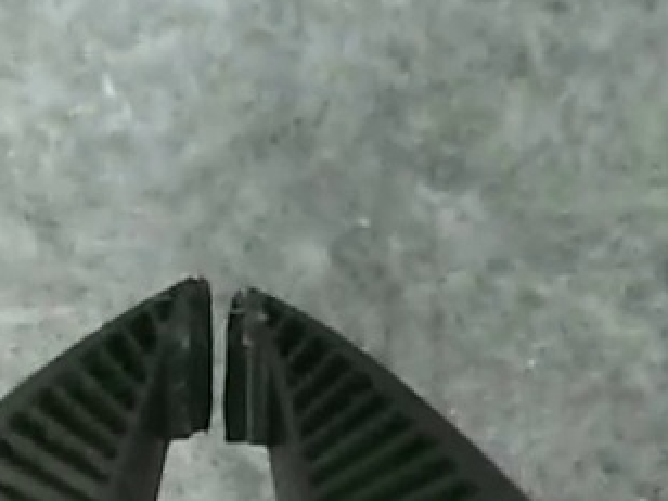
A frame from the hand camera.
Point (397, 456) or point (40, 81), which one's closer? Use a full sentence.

Of point (40, 81) and point (397, 456), the one in front from the camera's view is point (397, 456).

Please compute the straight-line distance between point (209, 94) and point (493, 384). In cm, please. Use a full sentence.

Between point (209, 94) and point (493, 384), the distance is 5.5 cm.

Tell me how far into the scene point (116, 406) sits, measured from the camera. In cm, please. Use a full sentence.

Point (116, 406) lies at roughly 10.4 cm from the camera.

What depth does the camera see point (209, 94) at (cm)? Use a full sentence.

Relative to the camera, point (209, 94) sits at a depth of 12.6 cm.

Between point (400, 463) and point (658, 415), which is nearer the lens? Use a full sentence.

When point (658, 415) and point (400, 463) are compared by distance to the camera, the closer is point (400, 463).

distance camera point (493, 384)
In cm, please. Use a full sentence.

Point (493, 384) is at a depth of 13.8 cm.

